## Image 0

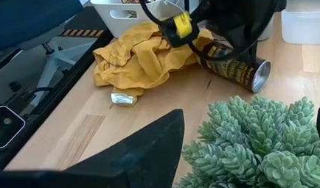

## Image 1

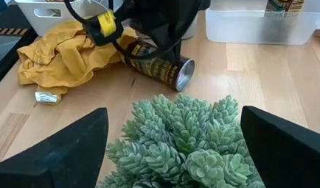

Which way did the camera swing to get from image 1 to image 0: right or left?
left

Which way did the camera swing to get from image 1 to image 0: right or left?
left

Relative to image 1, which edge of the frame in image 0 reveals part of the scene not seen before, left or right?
left

